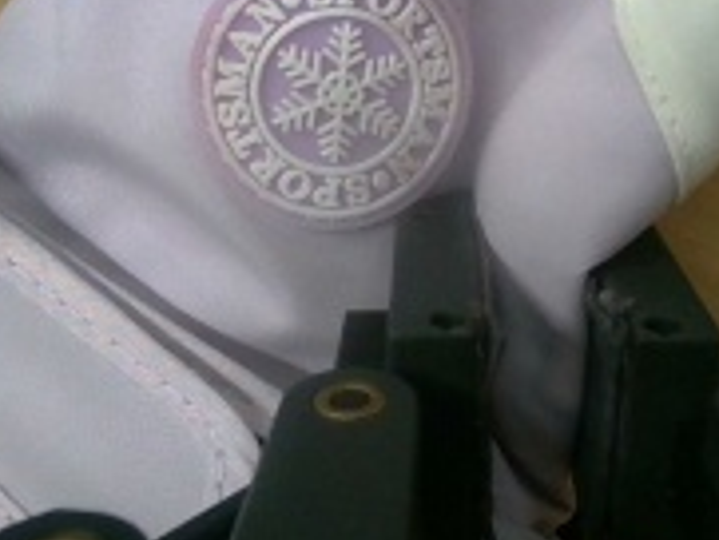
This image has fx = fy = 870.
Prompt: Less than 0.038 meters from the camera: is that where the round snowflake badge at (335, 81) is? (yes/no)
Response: no

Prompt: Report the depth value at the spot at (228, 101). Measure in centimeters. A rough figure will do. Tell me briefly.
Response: The spot at (228, 101) sits 9 centimeters from the camera.

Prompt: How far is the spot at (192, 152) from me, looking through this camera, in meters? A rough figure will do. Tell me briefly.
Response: The spot at (192, 152) is at a depth of 0.09 meters.

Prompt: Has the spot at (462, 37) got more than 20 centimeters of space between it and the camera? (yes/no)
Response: no

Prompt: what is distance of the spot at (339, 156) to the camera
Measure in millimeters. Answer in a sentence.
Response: Looking through the camera, the spot at (339, 156) is about 90 millimeters away.

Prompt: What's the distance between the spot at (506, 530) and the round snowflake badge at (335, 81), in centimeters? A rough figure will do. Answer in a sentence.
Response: Taking depth into account, the spot at (506, 530) and the round snowflake badge at (335, 81) are 5 centimeters apart.

